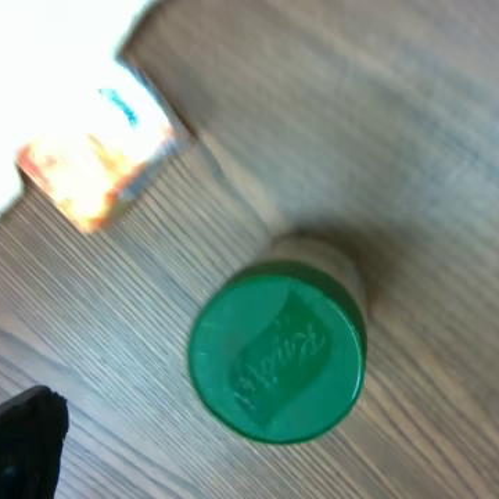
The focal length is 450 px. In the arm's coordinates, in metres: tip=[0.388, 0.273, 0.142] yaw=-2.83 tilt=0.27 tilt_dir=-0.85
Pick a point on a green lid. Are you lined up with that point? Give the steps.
Green lid: at (277, 340)
Spot straight below the gripper: (317, 315)
Error right in the image ~ -0.014 m
Error up in the image ~ -0.009 m
Image right, in the arm's axes = (cos(yaw), sin(yaw)) = (cos(-2.83), sin(-2.83)) = (-0.952, -0.307)
Image up, in the arm's axes = (-sin(yaw), cos(yaw)) = (0.307, -0.952)
Move = error right * image right + error up * image up = -0.014 * (-0.952, -0.307) + (-0.009) * (0.307, -0.952) = (0.011, 0.013) m
New position = tip + move = (0.388, 0.273) + (0.011, 0.013) = (0.399, 0.286) m
Distance to move = sqrt(0.011**2 + 0.013**2) = 0.017 m
Lined up (within 0.02 m)? 0.017 < 0.02, so yes
